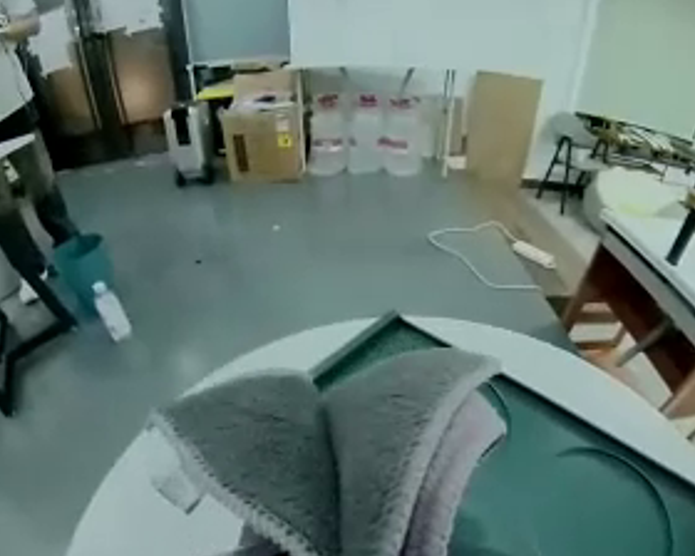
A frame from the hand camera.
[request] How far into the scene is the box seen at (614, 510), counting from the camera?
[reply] 0.5 ft
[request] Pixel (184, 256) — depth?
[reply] 5.9 ft
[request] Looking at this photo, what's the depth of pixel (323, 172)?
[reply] 9.0 ft
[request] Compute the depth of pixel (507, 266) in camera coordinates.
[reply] 5.6 ft
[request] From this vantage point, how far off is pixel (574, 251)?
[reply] 7.1 ft
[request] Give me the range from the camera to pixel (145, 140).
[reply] 10.8 ft
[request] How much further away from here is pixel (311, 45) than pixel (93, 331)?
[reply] 4.4 ft
